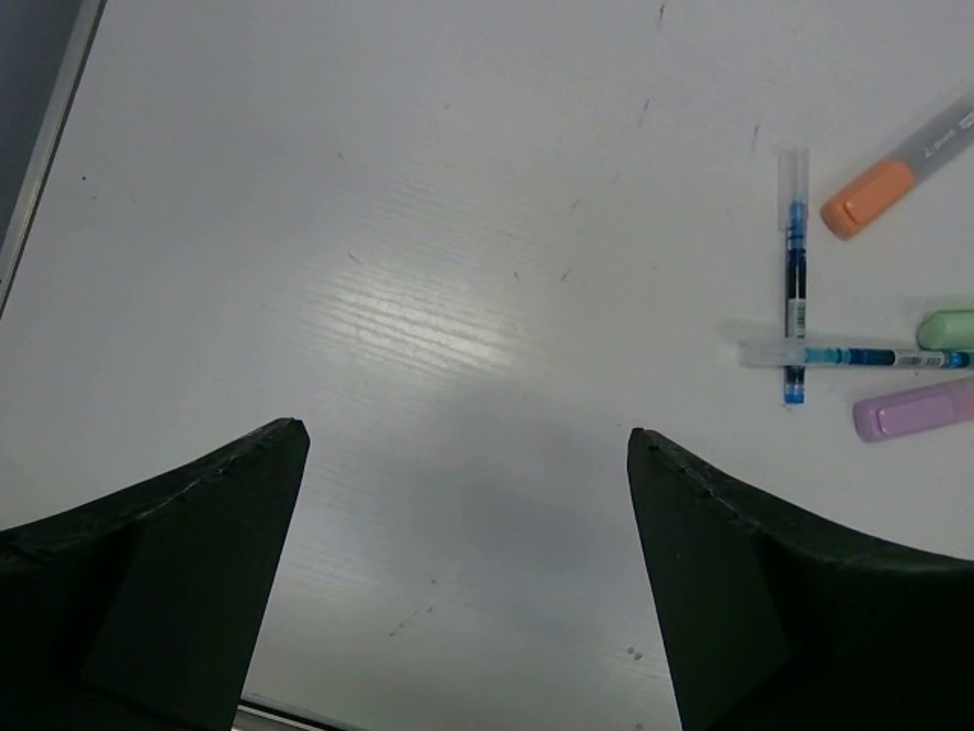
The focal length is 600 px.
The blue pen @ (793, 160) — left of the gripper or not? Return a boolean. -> false
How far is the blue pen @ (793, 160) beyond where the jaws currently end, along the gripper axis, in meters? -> The blue pen @ (793, 160) is 0.221 meters ahead.
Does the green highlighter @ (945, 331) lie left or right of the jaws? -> Right, as far as I can tell.
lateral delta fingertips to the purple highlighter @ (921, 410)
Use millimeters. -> That's 241 millimeters to the right.
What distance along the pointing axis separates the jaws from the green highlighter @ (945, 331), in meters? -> Close to 0.140 meters.
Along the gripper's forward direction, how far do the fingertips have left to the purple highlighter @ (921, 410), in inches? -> Approx. 4.2 inches.
